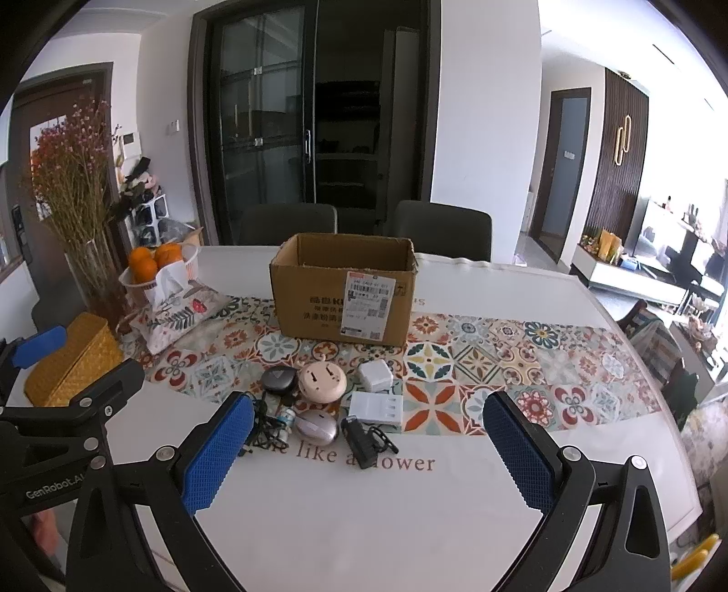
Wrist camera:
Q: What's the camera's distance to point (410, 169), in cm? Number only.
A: 162.4
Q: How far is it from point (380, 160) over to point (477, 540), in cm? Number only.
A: 187.6
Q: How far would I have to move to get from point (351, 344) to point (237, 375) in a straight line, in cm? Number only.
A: 21.6
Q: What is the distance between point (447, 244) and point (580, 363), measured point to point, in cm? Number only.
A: 64.0
